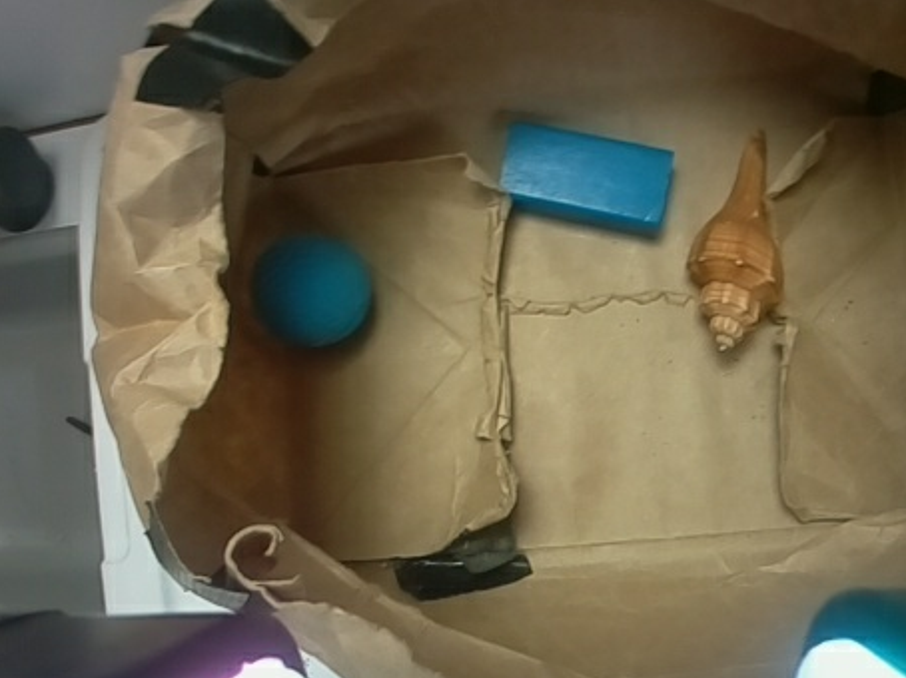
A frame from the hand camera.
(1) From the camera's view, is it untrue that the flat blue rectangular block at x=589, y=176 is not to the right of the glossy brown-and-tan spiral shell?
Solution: no
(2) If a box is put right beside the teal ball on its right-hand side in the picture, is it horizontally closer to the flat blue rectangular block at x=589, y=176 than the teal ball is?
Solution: yes
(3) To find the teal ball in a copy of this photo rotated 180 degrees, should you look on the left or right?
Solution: right
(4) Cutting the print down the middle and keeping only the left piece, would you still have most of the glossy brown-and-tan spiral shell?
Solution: no
